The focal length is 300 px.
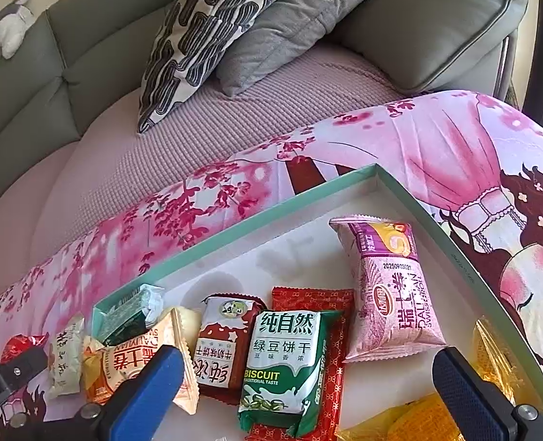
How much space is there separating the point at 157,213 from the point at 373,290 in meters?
0.26

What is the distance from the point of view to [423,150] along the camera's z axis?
0.27 meters

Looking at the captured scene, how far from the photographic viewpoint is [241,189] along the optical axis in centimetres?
30.7

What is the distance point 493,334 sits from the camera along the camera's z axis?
0.12m

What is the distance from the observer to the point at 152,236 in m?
0.31

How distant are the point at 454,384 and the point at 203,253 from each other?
21.3 cm

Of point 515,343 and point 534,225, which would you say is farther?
point 534,225

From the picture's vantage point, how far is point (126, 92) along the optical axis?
0.77m

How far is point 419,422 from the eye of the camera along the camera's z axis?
4.04 inches

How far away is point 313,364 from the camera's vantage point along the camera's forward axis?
0.481 ft

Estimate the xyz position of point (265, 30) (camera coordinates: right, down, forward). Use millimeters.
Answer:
(-18, -297, 399)

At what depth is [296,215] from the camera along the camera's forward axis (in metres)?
0.25

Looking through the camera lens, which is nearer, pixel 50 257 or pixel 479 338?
pixel 479 338

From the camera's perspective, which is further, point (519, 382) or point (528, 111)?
point (528, 111)

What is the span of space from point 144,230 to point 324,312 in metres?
0.24

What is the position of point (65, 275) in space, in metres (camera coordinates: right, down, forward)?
(-0.281, 0.062, 0.331)

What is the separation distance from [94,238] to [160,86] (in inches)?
10.24
